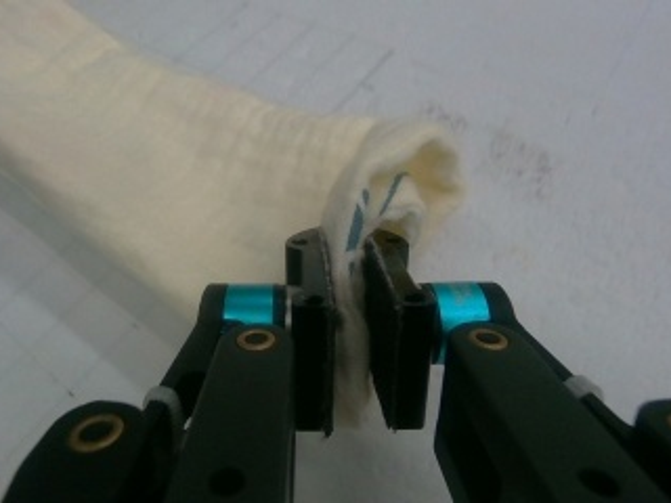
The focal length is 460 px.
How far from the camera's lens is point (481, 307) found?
0.263 ft

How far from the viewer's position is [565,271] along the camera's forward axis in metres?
0.129

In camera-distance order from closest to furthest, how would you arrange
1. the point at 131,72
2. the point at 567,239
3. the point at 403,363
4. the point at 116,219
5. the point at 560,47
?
the point at 403,363
the point at 116,219
the point at 567,239
the point at 131,72
the point at 560,47

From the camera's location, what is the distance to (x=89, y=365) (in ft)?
0.386

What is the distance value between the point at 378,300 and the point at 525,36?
15.4 centimetres

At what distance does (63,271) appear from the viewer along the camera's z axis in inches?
5.27

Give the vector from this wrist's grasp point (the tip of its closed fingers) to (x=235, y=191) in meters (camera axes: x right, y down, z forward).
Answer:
(-0.025, -0.022, 0.004)

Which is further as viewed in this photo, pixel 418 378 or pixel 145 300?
pixel 145 300

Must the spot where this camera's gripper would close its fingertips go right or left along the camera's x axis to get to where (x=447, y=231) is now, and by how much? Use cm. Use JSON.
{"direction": "right", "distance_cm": 3.3}

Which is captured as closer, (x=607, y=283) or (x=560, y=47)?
(x=607, y=283)

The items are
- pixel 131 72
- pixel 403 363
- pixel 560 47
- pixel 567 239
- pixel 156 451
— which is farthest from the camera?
pixel 560 47

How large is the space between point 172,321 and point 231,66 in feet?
0.390

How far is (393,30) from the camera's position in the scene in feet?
0.633

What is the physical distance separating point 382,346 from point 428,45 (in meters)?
0.146

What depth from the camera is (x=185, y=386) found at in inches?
2.59

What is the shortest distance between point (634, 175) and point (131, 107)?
0.162m

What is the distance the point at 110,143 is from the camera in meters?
0.136

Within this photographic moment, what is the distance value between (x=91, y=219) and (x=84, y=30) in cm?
10.7

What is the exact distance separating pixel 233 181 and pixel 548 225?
3.57 inches

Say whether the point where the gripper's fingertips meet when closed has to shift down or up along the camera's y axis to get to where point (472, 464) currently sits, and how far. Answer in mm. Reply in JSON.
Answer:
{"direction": "down", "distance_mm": 24}

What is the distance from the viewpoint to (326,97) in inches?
6.77

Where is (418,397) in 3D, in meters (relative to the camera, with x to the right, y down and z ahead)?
(0.014, 0.025, 0.078)

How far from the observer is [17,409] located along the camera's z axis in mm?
112

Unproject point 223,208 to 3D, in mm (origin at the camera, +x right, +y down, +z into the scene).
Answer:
(-29, -11, 114)

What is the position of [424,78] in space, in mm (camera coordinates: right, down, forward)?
(33, -65, 175)

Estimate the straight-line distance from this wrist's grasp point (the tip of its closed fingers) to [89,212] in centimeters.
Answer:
6.5

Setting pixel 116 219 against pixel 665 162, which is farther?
pixel 665 162
